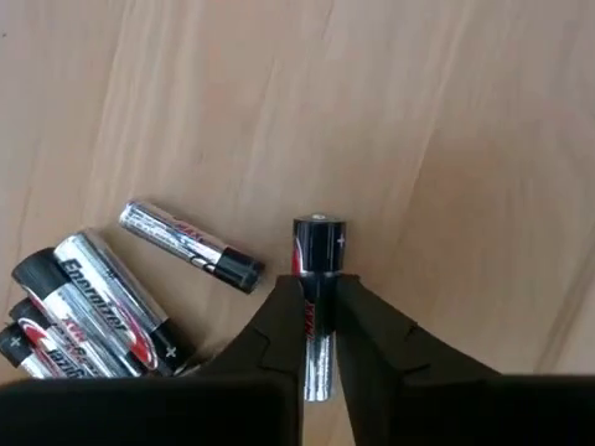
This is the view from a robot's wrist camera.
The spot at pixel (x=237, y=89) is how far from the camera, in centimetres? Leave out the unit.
9.6
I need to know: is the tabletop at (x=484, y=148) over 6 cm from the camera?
yes
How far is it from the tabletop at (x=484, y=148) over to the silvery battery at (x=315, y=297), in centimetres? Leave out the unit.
5.1
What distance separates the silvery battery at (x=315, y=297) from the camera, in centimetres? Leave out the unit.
9.7
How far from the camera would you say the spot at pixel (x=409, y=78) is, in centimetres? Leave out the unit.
9.0
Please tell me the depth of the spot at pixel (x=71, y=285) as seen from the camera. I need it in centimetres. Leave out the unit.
9.9
